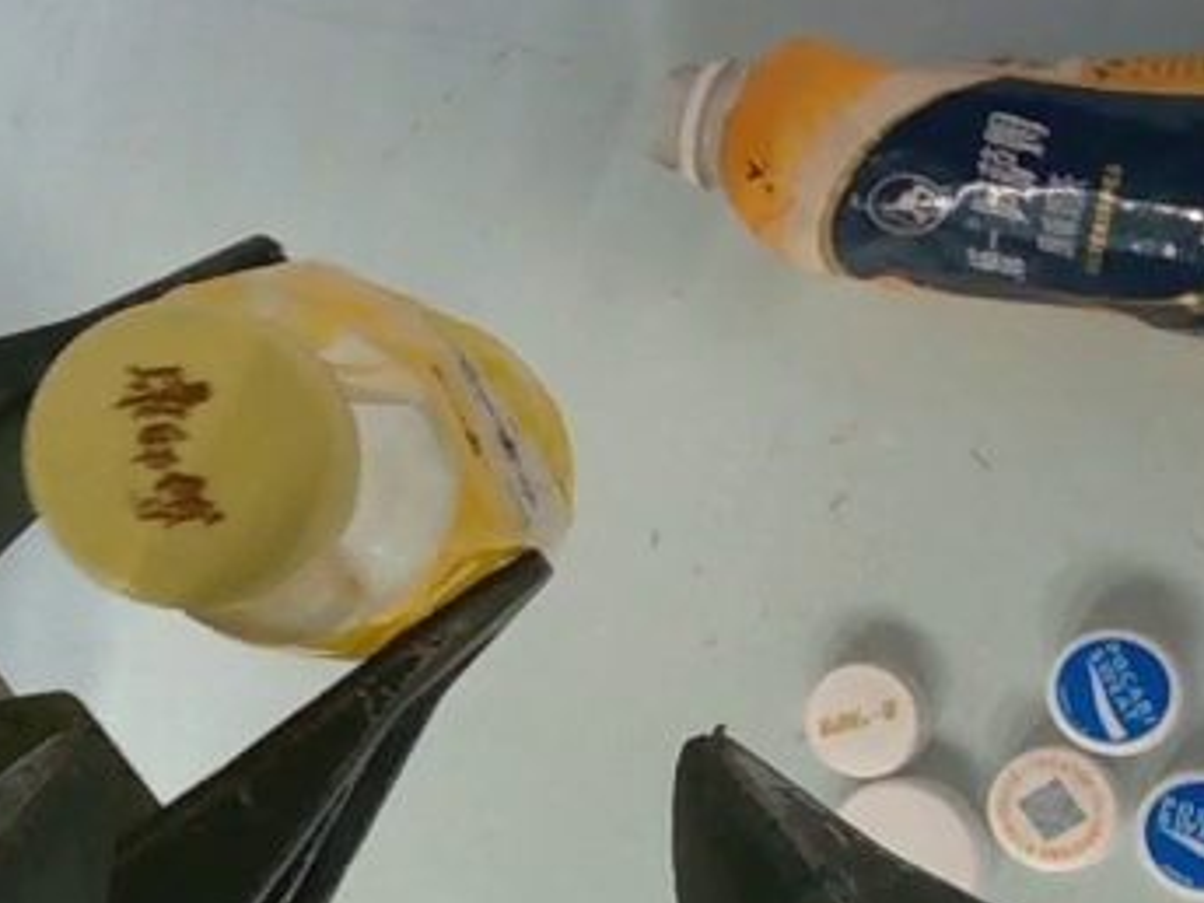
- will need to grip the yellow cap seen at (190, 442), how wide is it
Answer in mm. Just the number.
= 31
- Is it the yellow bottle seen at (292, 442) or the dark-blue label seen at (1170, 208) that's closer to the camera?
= yellow bottle
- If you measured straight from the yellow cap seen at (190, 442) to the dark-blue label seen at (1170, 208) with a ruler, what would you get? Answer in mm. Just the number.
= 256
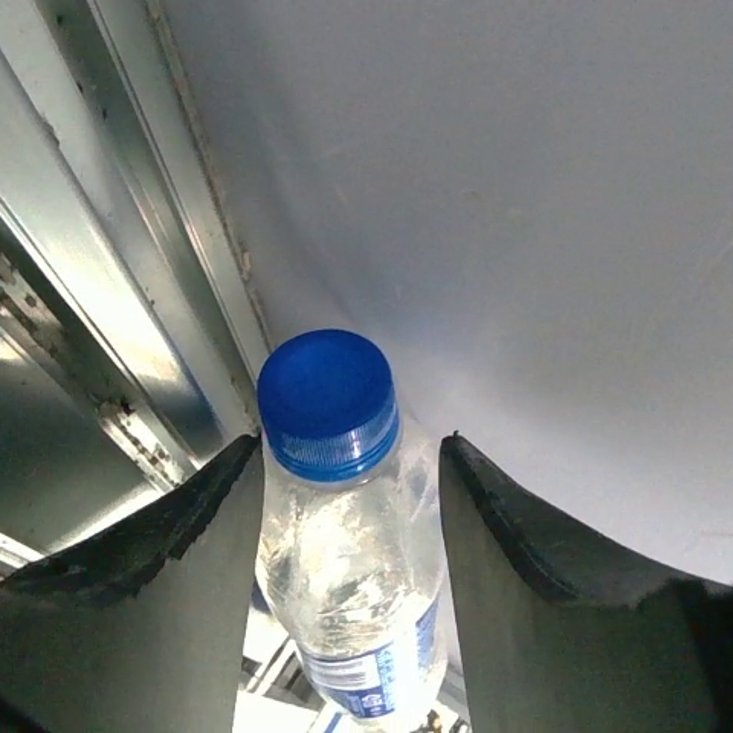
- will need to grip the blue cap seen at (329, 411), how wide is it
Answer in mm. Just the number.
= 26
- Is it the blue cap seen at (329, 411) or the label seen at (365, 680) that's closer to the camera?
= blue cap
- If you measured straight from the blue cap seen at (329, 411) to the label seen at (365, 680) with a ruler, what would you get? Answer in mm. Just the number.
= 95
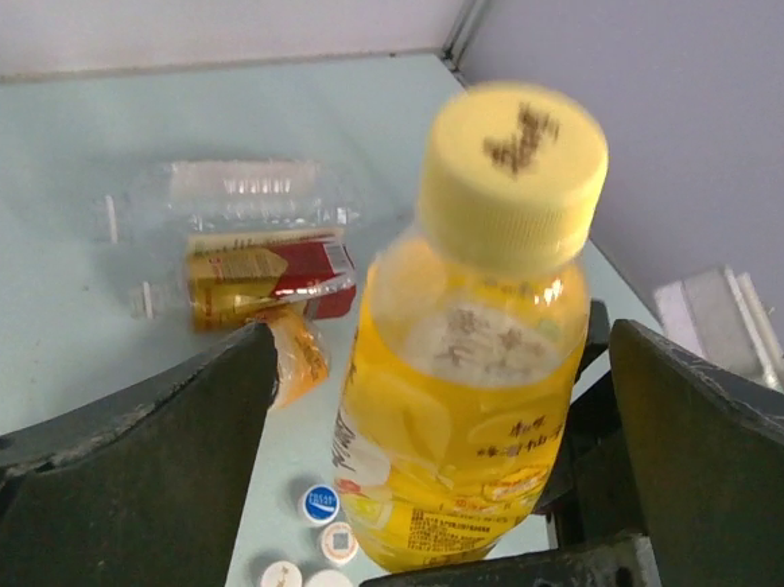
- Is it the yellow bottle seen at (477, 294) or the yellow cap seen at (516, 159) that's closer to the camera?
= yellow cap
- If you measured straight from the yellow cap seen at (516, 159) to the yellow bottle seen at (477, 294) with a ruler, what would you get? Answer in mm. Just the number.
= 33
